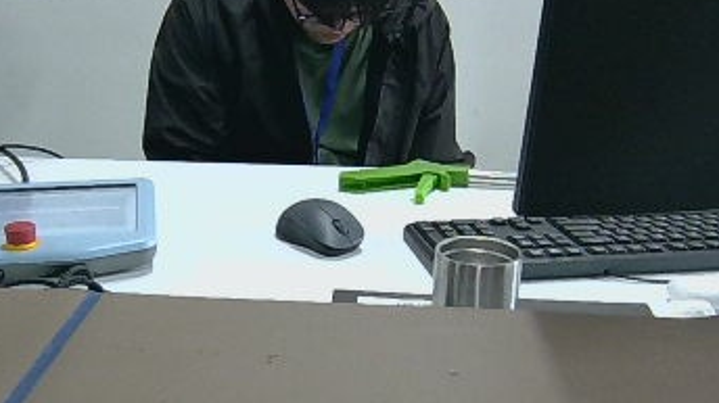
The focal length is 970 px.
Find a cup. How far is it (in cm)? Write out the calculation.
Position in the image: (479, 270)
Endpoints: (433, 272), (521, 272)
Size in pixels = 521 - 433 = 88 px
True size ~ 5.7 cm
Distance from the camera = focal length * true size / size in pixels = 970 * 5.7 / 88 = 62.8 cm
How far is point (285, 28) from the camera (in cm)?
139.0
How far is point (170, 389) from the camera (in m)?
0.504
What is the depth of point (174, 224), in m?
1.053
